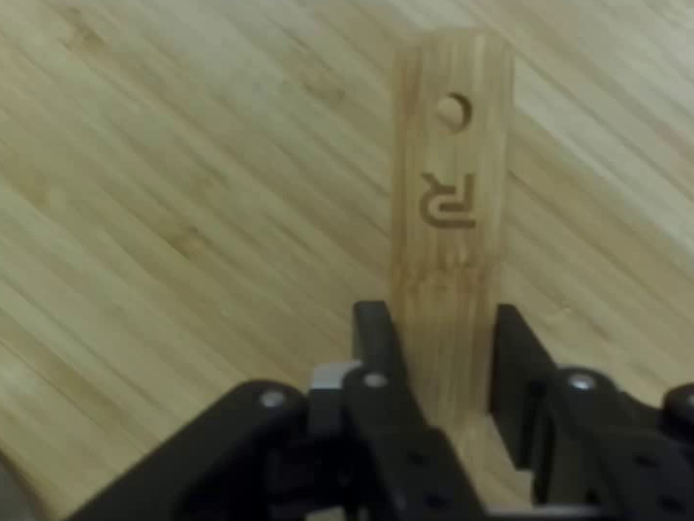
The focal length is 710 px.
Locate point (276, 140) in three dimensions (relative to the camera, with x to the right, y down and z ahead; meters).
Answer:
(-0.018, -0.031, 0.184)

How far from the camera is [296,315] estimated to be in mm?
189

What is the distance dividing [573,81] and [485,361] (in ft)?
0.243

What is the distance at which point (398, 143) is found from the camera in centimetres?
14.5

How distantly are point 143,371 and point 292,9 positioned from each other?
0.104 metres

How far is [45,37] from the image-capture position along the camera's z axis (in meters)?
0.184

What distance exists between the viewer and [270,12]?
7.09 inches

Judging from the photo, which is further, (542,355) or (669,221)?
(669,221)

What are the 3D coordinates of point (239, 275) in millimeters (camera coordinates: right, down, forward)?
(-29, 4, 189)

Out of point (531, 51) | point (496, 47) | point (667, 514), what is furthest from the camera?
point (531, 51)

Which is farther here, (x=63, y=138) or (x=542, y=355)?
(x=63, y=138)

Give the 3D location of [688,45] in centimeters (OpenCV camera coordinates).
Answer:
(8.1, -5.1, 17.4)

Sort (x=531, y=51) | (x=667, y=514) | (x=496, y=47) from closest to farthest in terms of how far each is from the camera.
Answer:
(x=667, y=514) → (x=496, y=47) → (x=531, y=51)

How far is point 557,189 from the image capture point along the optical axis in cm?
18.0

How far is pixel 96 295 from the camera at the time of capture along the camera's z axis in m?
0.192

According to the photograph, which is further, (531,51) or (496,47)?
(531,51)

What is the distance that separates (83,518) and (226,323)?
102 mm

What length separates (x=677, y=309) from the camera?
0.182 metres

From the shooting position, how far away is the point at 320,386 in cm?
13.4

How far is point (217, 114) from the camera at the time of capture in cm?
18.4

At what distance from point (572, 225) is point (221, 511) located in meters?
0.119

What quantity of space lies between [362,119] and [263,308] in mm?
56
